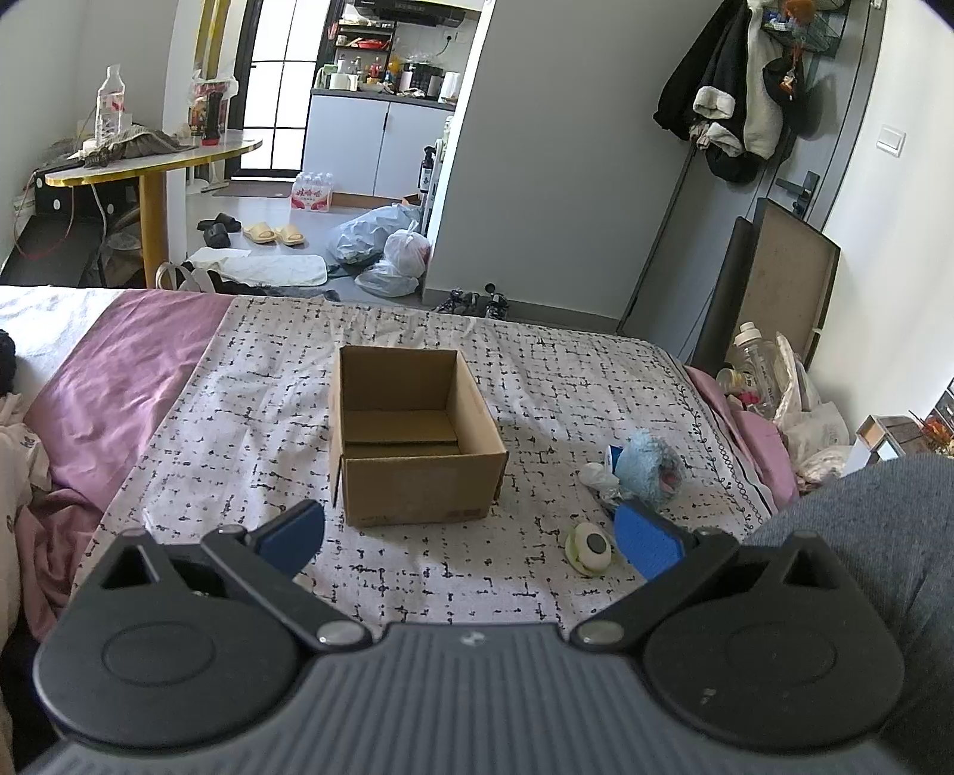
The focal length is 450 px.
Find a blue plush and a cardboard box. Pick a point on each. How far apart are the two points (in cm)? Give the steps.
Blue plush: pixel (650, 469), depth ≈ 51.6 cm
Cardboard box: pixel (415, 467), depth ≈ 39.6 cm
Difference across the image ≈ 27.3 cm
Depth difference = 51.6 - 39.6 = 12.0 cm
Straight-line distance = √(difference across the image² + depth difference²) = √(27.3² + 12.0²) = 29.8 cm
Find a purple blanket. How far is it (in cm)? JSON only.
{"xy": [97, 415], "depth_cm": 45.8}
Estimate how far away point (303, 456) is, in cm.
49.8
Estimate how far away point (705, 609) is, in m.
0.060
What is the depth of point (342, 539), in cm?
42.2
